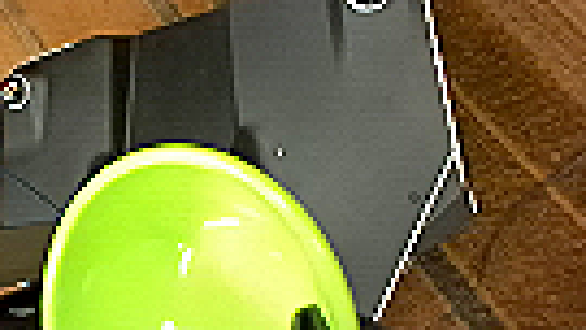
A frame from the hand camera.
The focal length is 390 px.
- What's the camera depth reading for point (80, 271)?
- 149 millimetres.
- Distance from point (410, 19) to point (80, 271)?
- 373 millimetres.
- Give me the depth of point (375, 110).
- 402 millimetres.
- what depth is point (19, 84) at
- 575 millimetres.
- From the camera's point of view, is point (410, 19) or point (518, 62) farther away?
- Point (518, 62).
